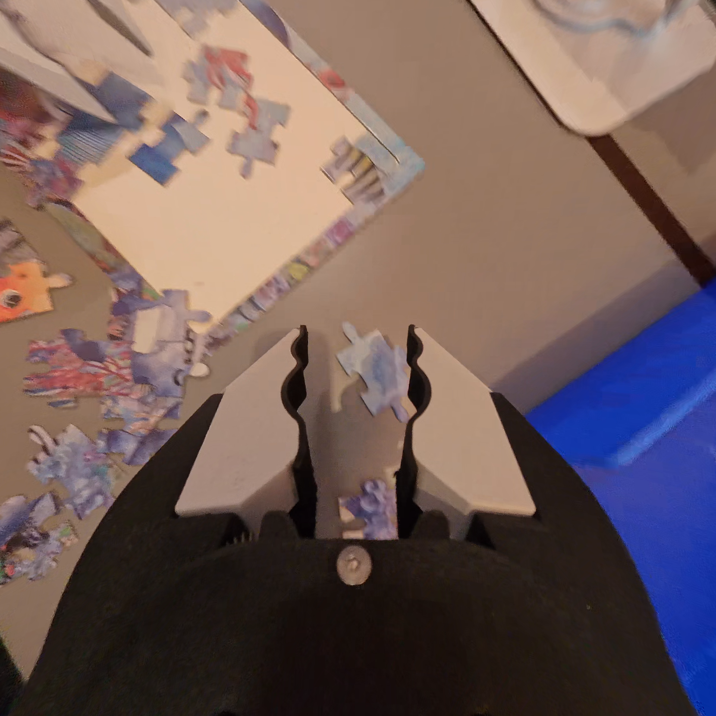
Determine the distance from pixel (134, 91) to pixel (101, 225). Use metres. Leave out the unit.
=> 0.100
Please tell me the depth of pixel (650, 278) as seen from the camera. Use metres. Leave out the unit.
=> 0.222
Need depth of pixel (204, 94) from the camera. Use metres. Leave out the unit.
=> 0.214
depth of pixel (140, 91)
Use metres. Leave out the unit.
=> 0.210
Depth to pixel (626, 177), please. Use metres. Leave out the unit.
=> 0.230
